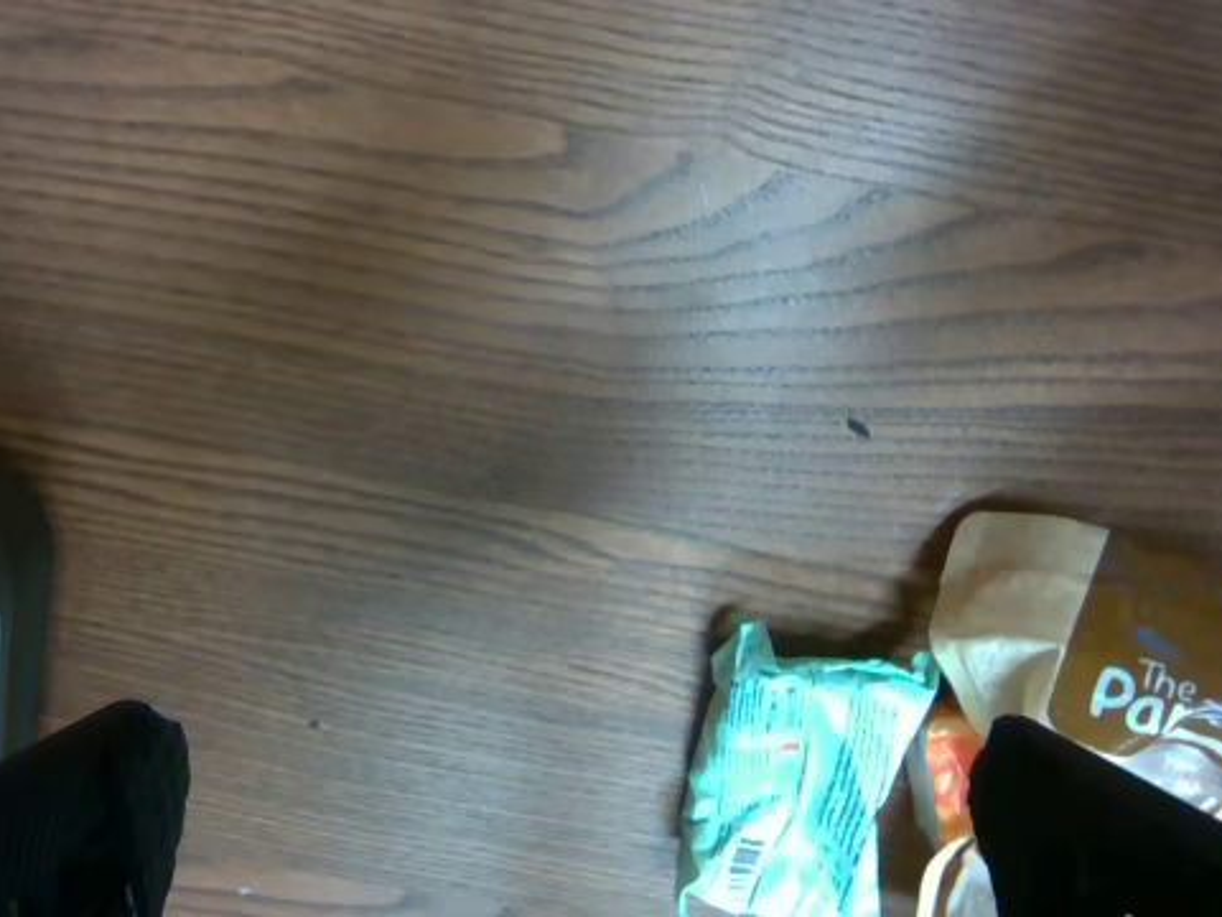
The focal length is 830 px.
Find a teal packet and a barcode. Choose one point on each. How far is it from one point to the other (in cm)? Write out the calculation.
Teal packet: at (813, 722), depth ≈ 26.5 cm
Barcode: at (747, 862), depth ≈ 28.6 cm
Difference in the image plane ≈ 5.8 cm
Depth difference = 28.6 − 26.5 = 2.1 cm
Total distance = √(difference in the image plane² + depth difference²) = √(5.8² + 2.1²) = 6.2 cm
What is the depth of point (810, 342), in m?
0.27
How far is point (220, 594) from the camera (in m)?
0.29
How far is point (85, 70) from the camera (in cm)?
25.2
